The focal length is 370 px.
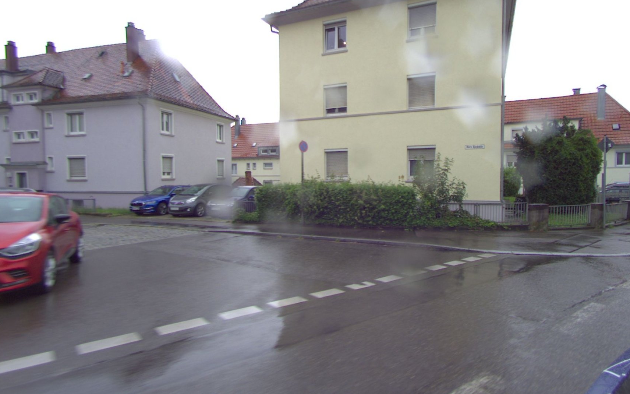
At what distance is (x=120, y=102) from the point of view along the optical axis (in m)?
21.8

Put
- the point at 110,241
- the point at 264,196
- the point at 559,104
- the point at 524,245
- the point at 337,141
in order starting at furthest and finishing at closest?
1. the point at 559,104
2. the point at 337,141
3. the point at 264,196
4. the point at 110,241
5. the point at 524,245

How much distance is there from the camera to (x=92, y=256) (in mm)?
8319

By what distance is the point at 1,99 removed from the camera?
25.7 m

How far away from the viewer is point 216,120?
92.5ft

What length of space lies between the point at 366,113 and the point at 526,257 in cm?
937

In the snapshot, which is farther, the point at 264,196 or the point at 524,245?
the point at 264,196

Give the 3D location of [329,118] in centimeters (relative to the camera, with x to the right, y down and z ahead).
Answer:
(64, -344, 1644)

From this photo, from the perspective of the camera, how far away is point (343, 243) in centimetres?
998

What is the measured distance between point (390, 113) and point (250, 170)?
110ft

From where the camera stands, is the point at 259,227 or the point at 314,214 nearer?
the point at 314,214

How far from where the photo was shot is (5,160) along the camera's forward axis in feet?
82.7

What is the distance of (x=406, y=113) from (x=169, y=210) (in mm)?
11806

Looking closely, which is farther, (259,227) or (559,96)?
(559,96)

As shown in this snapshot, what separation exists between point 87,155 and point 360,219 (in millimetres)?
19222

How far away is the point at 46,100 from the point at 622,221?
31360 mm

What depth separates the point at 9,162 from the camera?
83.2 ft

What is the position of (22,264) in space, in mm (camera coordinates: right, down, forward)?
(-3796, 840, 4842)

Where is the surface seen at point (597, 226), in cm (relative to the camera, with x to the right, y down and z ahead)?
(976, 99, 1247)

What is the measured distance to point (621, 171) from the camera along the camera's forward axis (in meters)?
30.9

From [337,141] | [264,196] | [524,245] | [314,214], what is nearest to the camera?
[524,245]

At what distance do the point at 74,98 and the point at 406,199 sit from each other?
21.8m

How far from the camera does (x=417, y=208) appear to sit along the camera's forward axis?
39.3 ft
